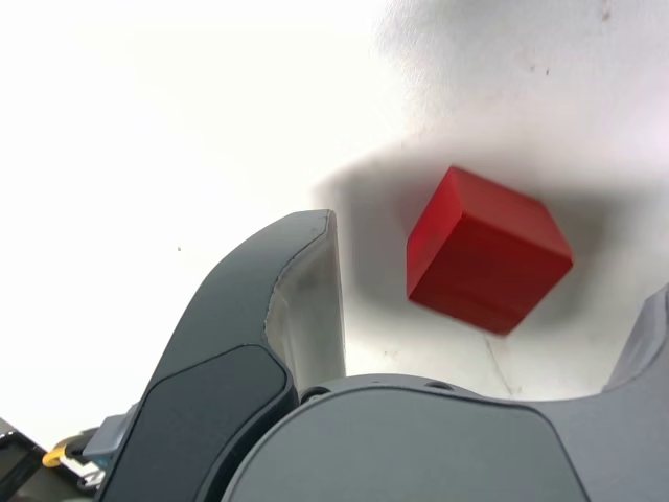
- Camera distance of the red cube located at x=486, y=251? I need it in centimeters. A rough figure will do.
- About 13 centimeters
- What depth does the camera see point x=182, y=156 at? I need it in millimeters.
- About 173 millimeters
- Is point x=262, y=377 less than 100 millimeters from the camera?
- Yes
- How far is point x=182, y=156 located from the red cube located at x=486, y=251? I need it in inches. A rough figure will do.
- About 5 inches
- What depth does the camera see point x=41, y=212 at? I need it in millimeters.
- About 204 millimeters
